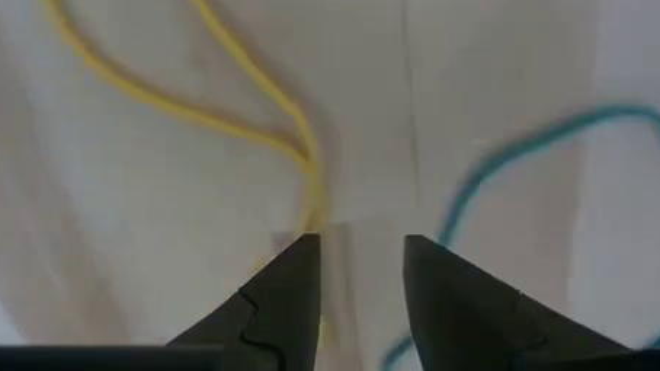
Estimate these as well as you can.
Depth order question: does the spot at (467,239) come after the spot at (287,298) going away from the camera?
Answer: yes
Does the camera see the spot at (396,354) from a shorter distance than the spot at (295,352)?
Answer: no
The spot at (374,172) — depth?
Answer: 12.9cm
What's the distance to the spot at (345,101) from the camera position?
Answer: 11.8cm
